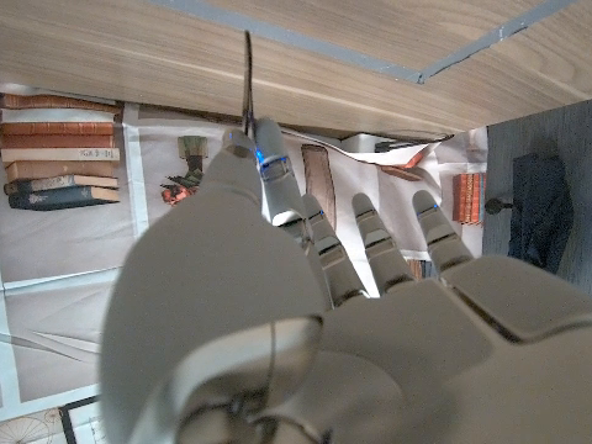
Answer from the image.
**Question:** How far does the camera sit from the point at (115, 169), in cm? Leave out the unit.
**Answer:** 41.2

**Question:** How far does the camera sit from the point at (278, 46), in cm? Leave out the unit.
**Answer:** 25.7

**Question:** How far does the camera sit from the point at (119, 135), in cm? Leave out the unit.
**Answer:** 41.2

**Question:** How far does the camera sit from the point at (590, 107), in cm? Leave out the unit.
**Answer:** 109.0

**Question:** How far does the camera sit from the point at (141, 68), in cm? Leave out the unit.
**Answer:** 32.1

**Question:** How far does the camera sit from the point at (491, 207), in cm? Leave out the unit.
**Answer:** 147.6

